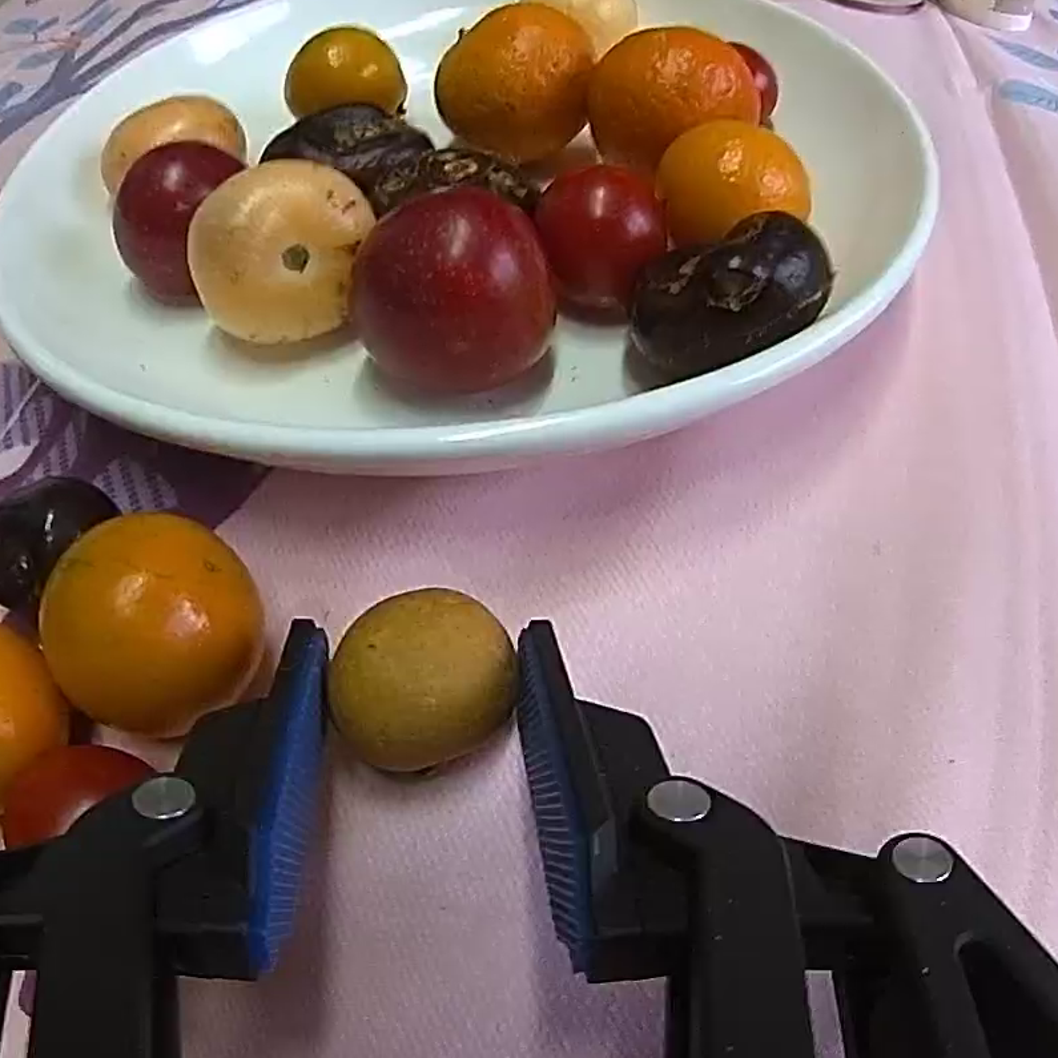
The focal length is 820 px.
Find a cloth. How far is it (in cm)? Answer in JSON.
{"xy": [1020, 596], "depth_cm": 12.0}
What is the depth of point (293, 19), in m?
0.282
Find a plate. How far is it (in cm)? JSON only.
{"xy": [886, 277], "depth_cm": 13.4}
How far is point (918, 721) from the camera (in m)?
0.111
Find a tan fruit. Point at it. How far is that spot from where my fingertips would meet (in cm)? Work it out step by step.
Where the fingertips would meet: at (431, 665), depth ≈ 12.9 cm
Tan fruit: at (423, 679), depth ≈ 11.4 cm
Forward = object depth − fingertip depth = 11.4 − 12.9 = -1.5 cm
Right of the fingertips ≈ -0.1 cm
Down from the fingertips ≈ -0.2 cm
Total distance = √(forward² + right² + down²) = √((-1.5)² + (-0.1)² + (-0.2)²) = 1.5 cm
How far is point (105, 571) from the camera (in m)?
0.119
